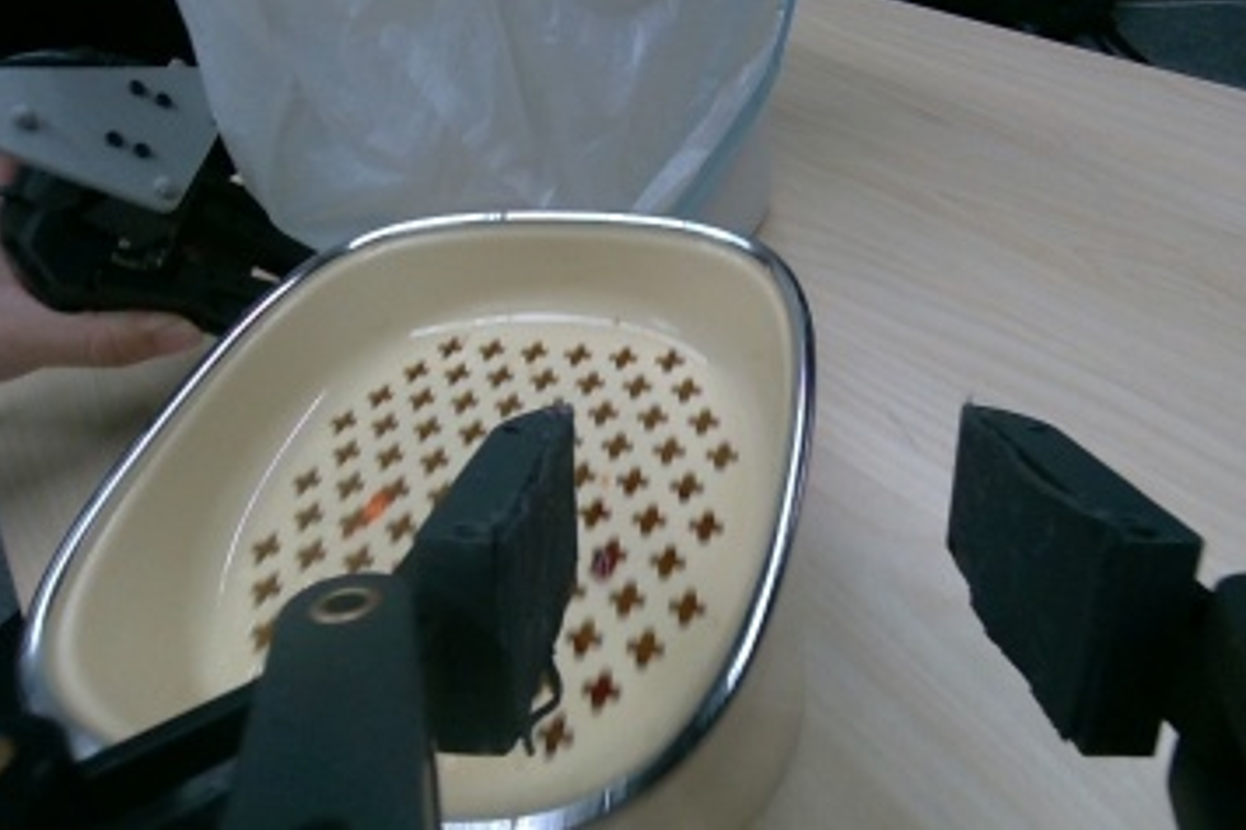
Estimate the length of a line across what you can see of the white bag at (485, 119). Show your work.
True span ≈ 19.0 cm
Edge pixels: (215, 119), (761, 119)
Span in the image = 761 - 215 = 546 px
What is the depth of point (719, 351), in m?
0.187
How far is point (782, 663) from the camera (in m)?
0.241
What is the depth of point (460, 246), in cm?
19.8
